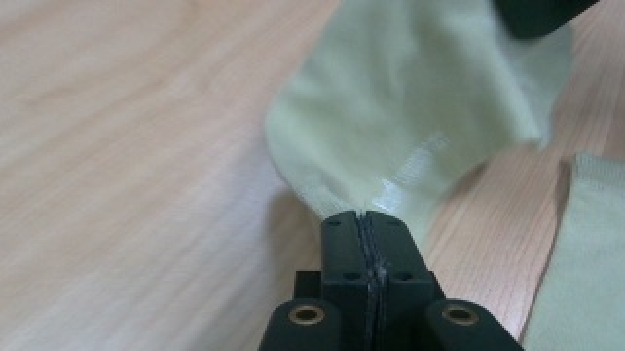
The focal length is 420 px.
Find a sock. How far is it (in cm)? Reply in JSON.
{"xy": [417, 92], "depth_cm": 15.4}
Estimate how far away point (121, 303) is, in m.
0.15
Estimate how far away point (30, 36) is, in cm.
20.8
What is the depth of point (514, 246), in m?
0.18
